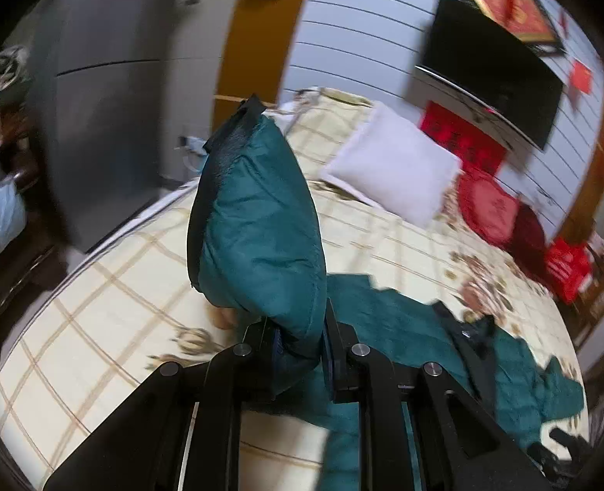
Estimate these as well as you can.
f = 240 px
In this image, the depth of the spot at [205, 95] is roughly 1.012 metres.
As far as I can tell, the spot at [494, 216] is 0.847 metres from the camera.
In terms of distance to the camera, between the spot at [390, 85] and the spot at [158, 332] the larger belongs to the spot at [390, 85].
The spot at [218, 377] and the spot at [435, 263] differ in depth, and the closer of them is the spot at [218, 377].
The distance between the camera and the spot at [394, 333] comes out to 0.301 metres.
